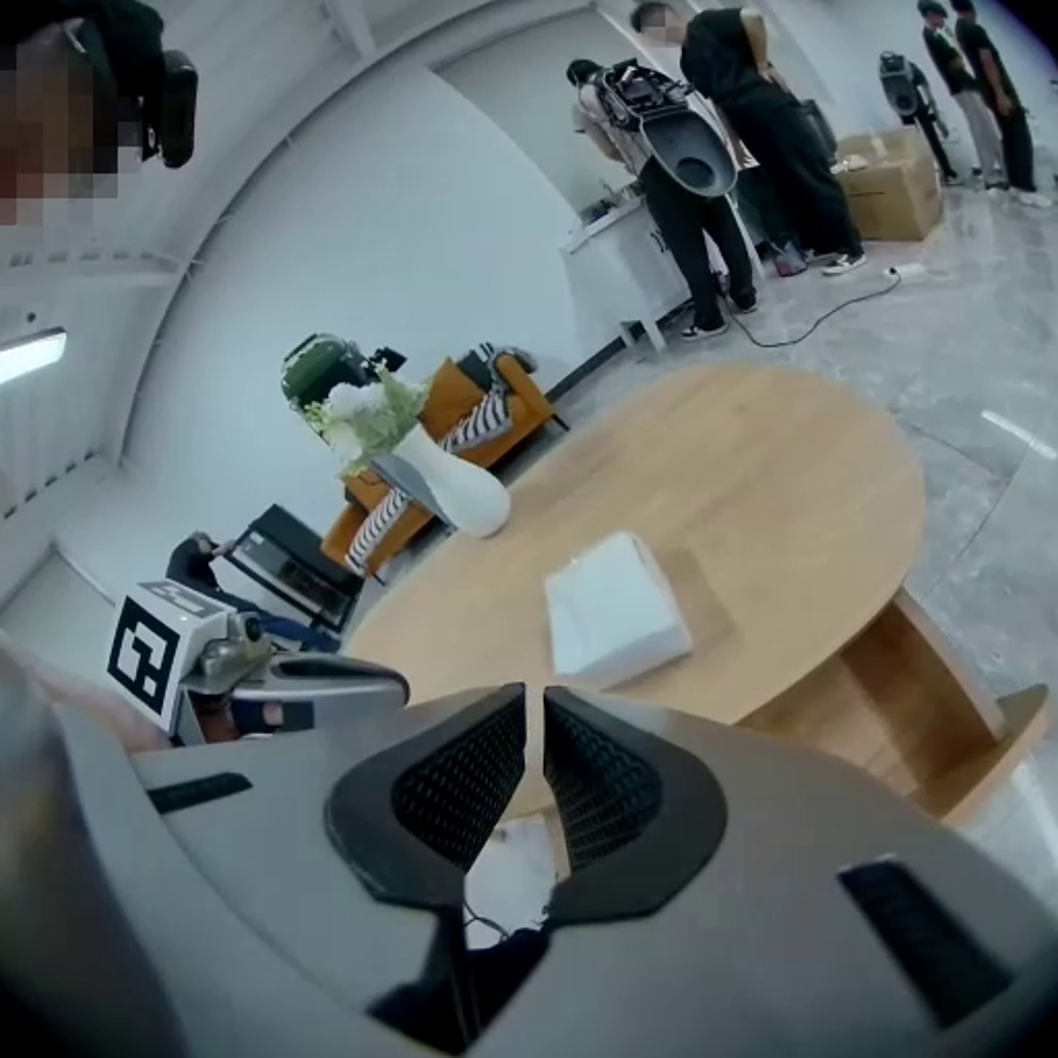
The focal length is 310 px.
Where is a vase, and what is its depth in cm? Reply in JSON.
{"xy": [457, 490], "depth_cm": 46.1}
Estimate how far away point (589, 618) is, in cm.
22.1
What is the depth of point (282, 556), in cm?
202.6
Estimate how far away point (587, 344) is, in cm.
195.9
